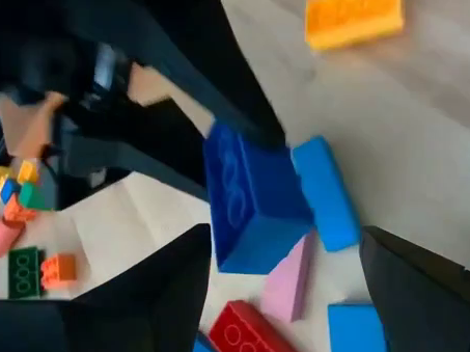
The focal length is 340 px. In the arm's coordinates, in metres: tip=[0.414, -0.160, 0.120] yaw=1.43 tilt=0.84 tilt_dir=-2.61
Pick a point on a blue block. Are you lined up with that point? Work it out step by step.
Blue block: at (260, 211)
Where the gripper would land if lowered vertically: (277, 240)
Error right in the image ≈ 0.003 m
Error up in the image ≈ 0.007 m
Image right, in the arm's axes = (cos(yaw), sin(yaw)) = (cos(1.43), sin(1.43)) = (0.140, 0.990)
Image up, in the arm's axes = (-sin(yaw), cos(yaw)) = (-0.990, 0.140)
Move = error right × image right + error up × image up = 0.003 × (0.140, 0.990) + 0.007 × (-0.990, 0.140) = (-0.007, 0.004) m
Target = tip + move = (0.414, -0.160) + (-0.007, 0.004) = (0.407, -0.156) m
Length of the move = √((-0.007)² + 0.004²) = 0.008 m
Lined up (within 0.02 m)? 0.008 < 0.02, so yes
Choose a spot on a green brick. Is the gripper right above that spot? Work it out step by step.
Green brick: at (30, 197)
Where the gripper would land if lowered vertically: (277, 240)
Error right in the image ≈ -0.402 m
Error up in the image ≈ 0.084 m
Image right, in the arm's axes = (cos(yaw), sin(yaw)) = (cos(1.43), sin(1.43)) = (0.140, 0.990)
Image up, in the arm's axes = (-sin(yaw), cos(yaw)) = (-0.990, 0.140)
Move = error right × image right + error up × image up = -0.402 × (0.140, 0.990) + 0.084 × (-0.990, 0.140) = (-0.139, -0.386) m
Target = tip + move = (0.414, -0.160) + (-0.139, -0.386) = (0.275, -0.546) m
Length of the move = √((-0.139)² + (-0.386)²) = 0.410 m
Lined up (within 0.02 m)? 0.410 ≥ 0.02, so no
